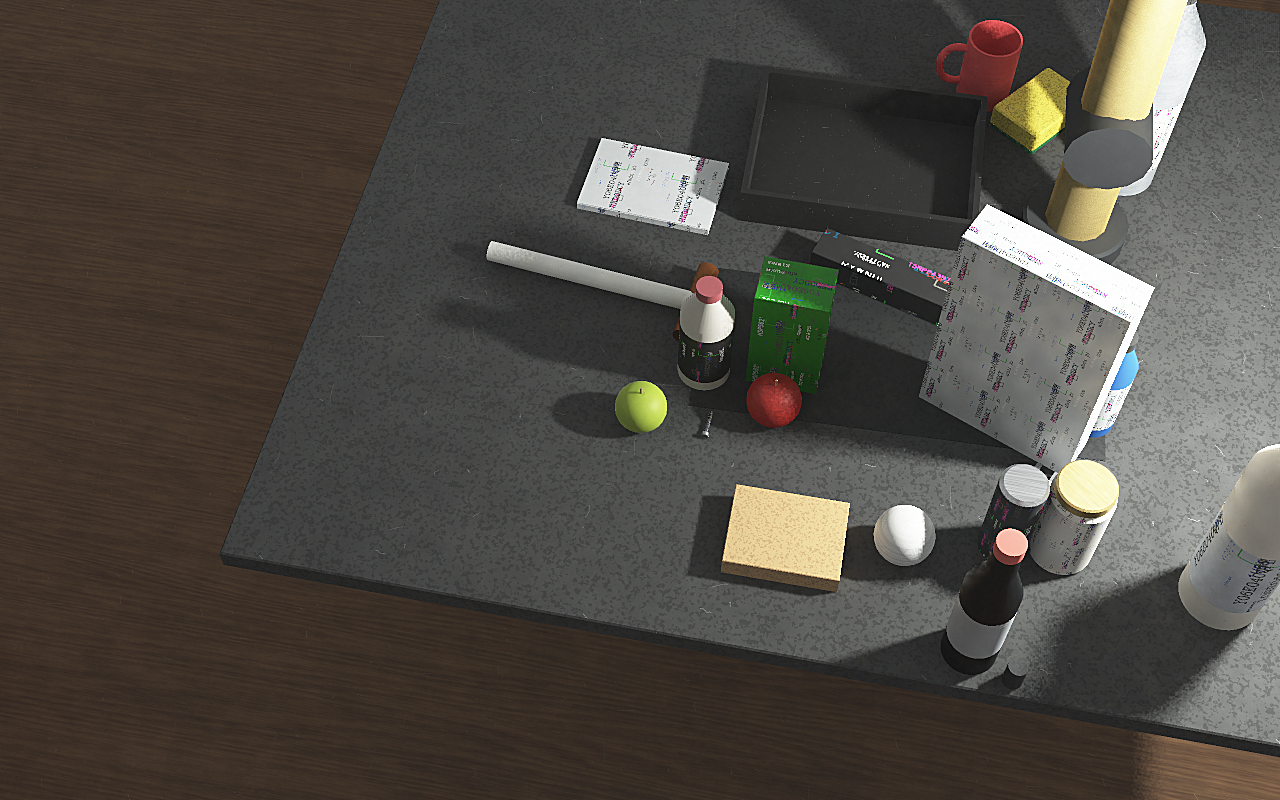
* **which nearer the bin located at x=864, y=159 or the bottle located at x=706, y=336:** the bottle
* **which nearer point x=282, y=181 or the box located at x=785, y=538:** the box located at x=785, y=538
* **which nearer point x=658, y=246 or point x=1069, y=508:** point x=1069, y=508
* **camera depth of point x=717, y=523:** 1.8 m
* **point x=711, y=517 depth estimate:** 1.8 m
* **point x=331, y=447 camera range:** 1.8 m
